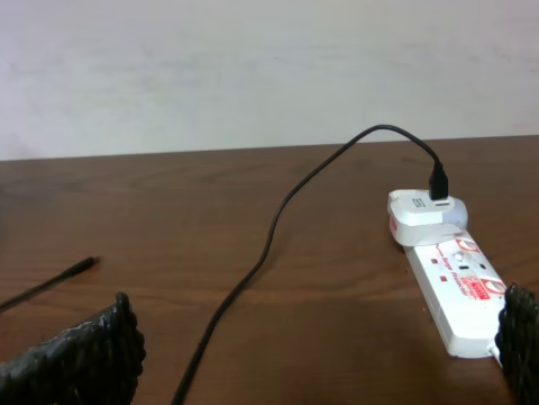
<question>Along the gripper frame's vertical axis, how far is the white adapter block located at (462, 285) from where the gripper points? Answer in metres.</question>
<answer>Down: 0.114 m</answer>
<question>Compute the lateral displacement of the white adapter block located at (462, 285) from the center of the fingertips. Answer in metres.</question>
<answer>Right: 0.121 m</answer>
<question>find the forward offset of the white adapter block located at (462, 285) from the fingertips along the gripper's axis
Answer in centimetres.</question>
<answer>17.0 cm</answer>
